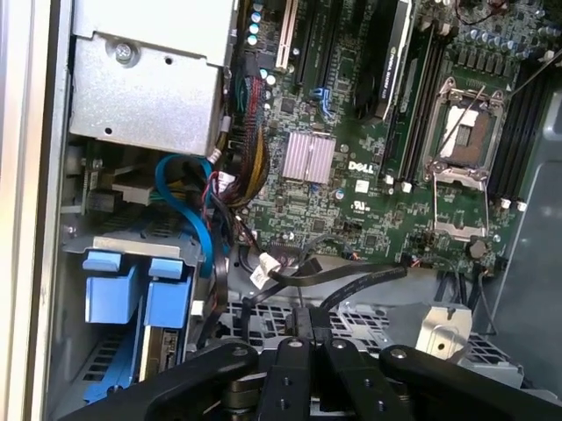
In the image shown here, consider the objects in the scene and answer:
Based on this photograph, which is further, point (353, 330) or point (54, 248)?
point (353, 330)

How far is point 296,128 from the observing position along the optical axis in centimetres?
31.7

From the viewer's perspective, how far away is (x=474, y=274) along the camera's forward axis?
0.386 m

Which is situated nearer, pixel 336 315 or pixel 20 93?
pixel 20 93

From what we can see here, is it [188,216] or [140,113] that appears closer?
[140,113]

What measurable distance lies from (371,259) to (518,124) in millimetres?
203

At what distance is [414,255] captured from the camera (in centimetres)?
36.3

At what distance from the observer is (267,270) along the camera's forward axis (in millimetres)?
327

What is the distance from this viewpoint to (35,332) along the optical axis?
0.567 ft

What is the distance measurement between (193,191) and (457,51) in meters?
0.278

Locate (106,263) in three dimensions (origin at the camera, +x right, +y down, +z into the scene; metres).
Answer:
(-0.089, 0.025, 0.176)

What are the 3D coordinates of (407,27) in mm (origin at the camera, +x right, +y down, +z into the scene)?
(90, -132, 244)

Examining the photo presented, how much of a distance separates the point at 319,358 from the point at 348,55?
0.276 metres

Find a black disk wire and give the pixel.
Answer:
(367,280)

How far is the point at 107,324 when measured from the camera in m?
0.295

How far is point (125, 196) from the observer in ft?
0.731

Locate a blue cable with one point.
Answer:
(194,220)

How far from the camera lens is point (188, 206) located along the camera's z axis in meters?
0.243

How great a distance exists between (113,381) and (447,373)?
0.226 metres
